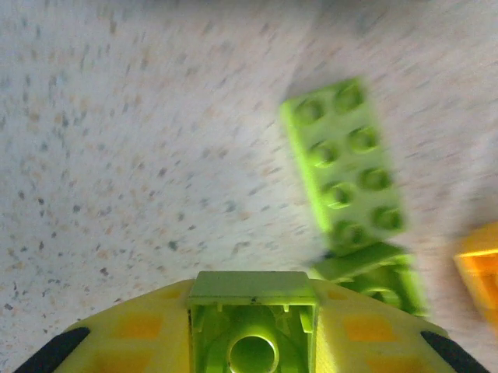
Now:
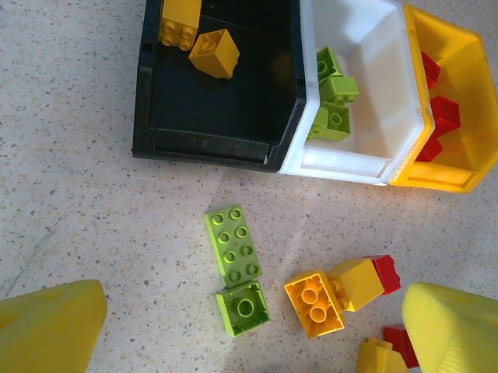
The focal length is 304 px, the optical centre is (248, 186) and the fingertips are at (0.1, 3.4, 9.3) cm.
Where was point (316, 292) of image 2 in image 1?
out of view
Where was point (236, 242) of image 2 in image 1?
[351, 162]
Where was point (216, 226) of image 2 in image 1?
[308, 129]
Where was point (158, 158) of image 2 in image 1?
out of view
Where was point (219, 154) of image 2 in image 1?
out of view
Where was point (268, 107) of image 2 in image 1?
out of view
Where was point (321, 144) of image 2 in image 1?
out of view
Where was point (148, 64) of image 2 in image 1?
out of view
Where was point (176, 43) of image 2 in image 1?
out of view
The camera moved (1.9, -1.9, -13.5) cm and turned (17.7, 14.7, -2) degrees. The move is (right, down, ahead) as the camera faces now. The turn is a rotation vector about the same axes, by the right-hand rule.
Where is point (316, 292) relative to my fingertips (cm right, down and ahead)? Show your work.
Match in image 1: out of view, so can't triangulate
Depth: about 24.5 cm
Right of the camera: about 5.5 cm
Down from the camera: about 8.7 cm
Offset = (right, down, depth) - fingertips = (5.5, 8.7, 24.5) - (0.1, 3.4, 9.3) = (5.4, 5.3, 15.2) cm
If I closed now, would that point be between the fingertips? no
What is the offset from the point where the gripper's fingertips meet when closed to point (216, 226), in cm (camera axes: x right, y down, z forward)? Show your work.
Match in image 1: (308, 129)
Lens distortion: small
Corrected for the turn = (308, 129) rotated by (-17.7, -14.7, 2) degrees = (229, 225)
Parallax in x = 229 - 216 = 13 px
Pixels from centre = 229 - 248 = -19 px
Depth = (focal length * move right - pixels from centre * move ahead) / parallax = (304 * 1.9 - (-19) * (-13.5)) / 13 = (577.6 - 256.5) / 13 = 321.1 / 13 = 24.7 cm
Right of the camera = (x - centre x) * depth / focal length = (216 - 248) * 24.7 / 304 = -2.6 cm
Down from the camera = (y - centre y) * depth / focal length = (226 - 186) * 24.7 / 304 = 3.2 cm
Offset = (right, down, depth) - fingertips = (-2.6, 3.2, 24.7) - (0.1, 3.4, 9.3) = (-2.7, -0.2, 15.4) cm
If I closed now, would that point be between the fingertips? no
